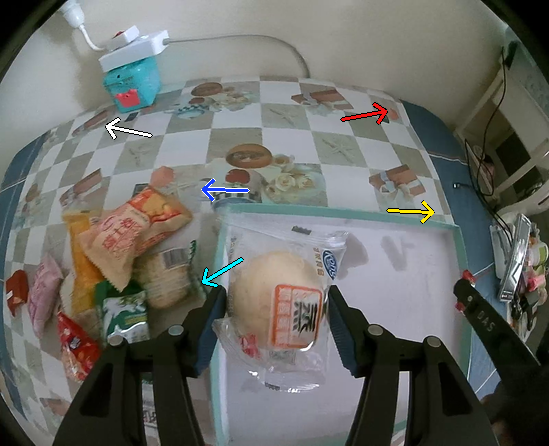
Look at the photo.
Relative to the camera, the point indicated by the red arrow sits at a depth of 30.0 cm.
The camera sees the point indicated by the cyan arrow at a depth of 18.1 cm.
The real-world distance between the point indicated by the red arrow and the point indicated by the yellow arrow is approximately 20.8 cm.
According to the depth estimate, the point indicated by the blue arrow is 21.2 cm from the camera.
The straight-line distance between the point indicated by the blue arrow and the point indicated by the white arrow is 25.3 cm.
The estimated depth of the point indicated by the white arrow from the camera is 23.9 cm.
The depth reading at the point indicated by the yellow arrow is 23.8 cm.
